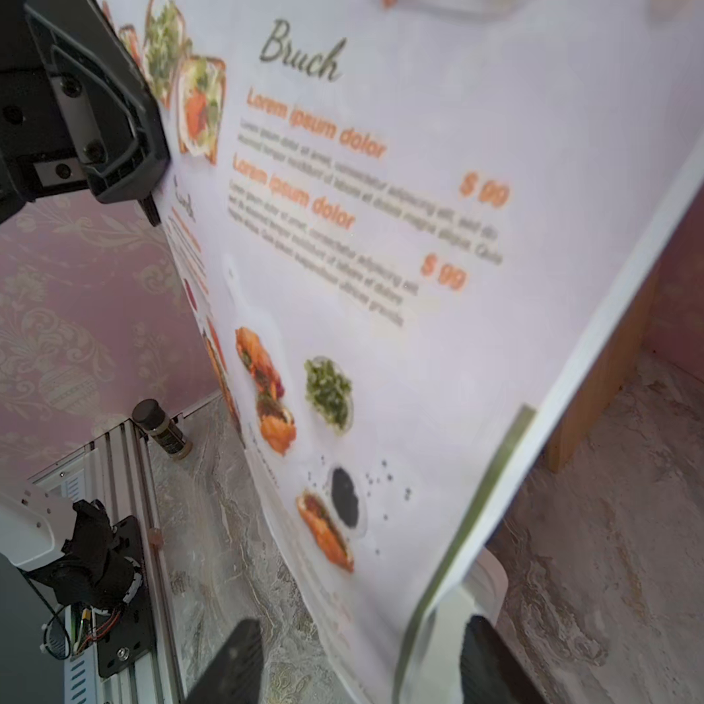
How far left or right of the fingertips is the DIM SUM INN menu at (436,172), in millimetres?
right: 11 millimetres
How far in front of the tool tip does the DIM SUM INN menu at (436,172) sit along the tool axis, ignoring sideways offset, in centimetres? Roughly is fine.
around 1 centimetre
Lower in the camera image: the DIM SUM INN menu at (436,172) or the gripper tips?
the gripper tips
